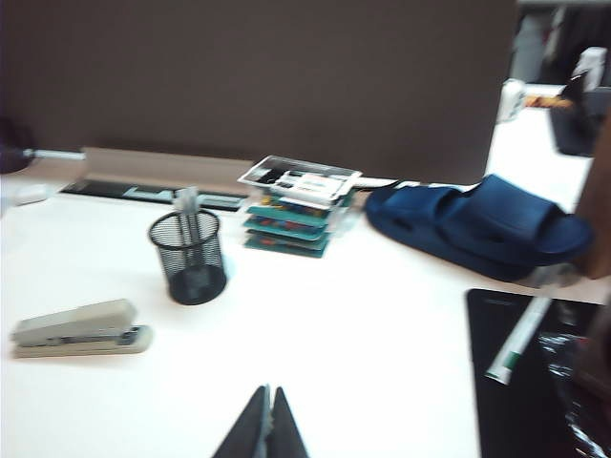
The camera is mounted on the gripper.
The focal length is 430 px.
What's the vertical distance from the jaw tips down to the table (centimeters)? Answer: The drop is 32.0 centimetres.
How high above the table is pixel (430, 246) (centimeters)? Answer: Its height is 1.5 centimetres.
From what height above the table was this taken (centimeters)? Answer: The camera is at 40.4 centimetres.
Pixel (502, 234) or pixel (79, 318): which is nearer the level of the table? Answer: It's pixel (79, 318).
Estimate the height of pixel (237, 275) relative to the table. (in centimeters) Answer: Its height is 0.0 centimetres.
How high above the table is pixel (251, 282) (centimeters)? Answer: Its height is 0.0 centimetres.
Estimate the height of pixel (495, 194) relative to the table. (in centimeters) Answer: It's 10.5 centimetres up.
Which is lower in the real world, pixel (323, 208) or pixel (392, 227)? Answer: Pixel (392, 227) is lower.
